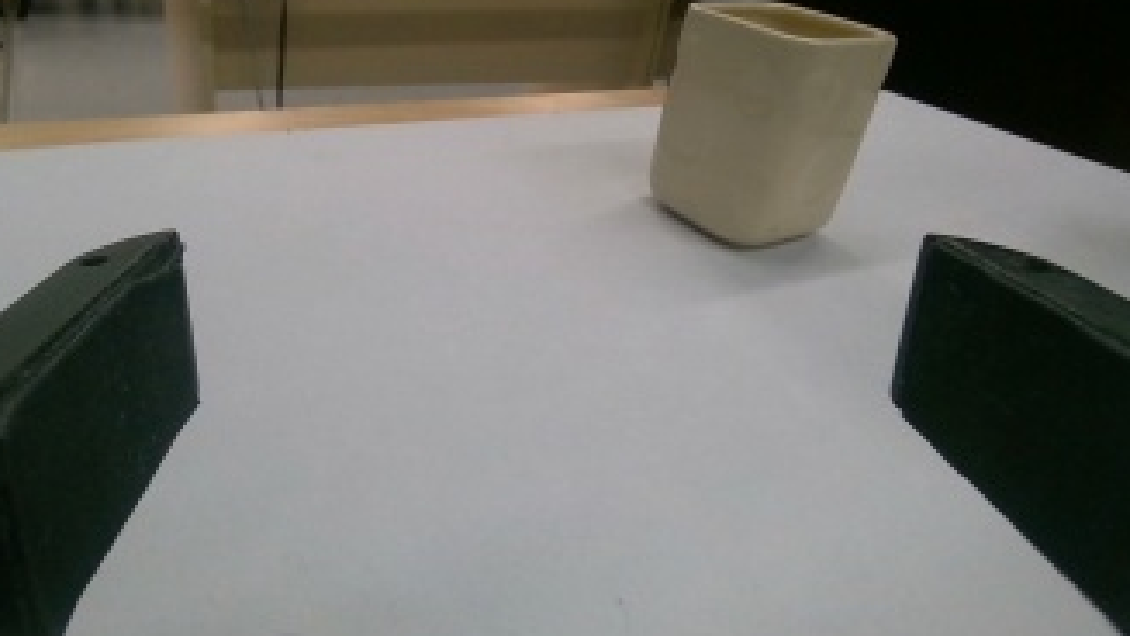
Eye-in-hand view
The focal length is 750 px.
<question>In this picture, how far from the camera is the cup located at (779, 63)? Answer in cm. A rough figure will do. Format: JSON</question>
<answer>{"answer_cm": 34}</answer>
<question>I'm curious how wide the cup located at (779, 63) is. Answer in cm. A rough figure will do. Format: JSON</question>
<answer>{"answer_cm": 10}</answer>
